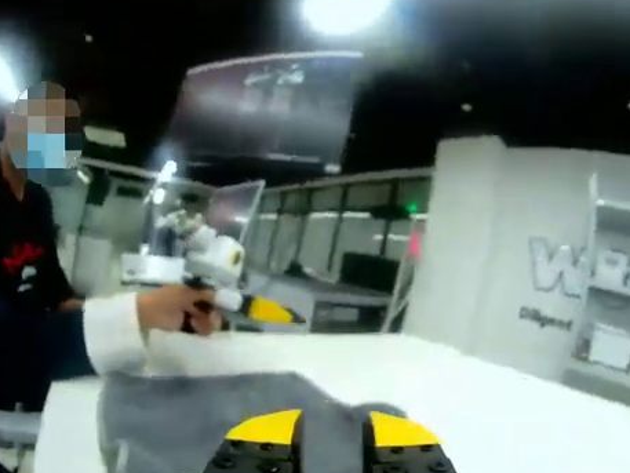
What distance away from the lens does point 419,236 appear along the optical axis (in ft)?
9.397

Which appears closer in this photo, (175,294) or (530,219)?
(175,294)

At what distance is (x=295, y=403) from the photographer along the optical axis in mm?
383

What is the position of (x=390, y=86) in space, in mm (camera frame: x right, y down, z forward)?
(730, -1531, 2607)

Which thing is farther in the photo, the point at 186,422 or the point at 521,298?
the point at 521,298

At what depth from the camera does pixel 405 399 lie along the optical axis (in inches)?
18.68

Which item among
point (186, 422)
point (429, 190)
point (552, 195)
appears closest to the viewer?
point (186, 422)

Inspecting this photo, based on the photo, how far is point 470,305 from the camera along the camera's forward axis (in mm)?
2308

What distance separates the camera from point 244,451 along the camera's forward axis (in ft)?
0.231

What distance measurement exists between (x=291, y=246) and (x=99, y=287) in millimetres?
3713

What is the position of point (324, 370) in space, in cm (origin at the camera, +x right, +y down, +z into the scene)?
(1.9, 27.6, 56.5)

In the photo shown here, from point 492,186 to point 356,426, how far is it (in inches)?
106.63

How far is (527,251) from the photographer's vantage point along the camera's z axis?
7.090 feet

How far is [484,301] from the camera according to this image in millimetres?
2374

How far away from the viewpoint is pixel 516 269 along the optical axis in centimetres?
221.1

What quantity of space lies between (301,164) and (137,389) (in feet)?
1.821

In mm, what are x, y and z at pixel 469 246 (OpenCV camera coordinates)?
(1416, 51, 2448)

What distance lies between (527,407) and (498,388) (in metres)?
0.125

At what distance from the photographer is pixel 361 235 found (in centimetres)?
447.4

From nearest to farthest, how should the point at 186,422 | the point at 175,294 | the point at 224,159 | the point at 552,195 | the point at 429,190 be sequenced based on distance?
the point at 186,422
the point at 175,294
the point at 224,159
the point at 552,195
the point at 429,190

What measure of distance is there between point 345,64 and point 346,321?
7.611ft

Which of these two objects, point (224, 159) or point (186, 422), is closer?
point (186, 422)

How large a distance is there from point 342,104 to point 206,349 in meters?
0.620
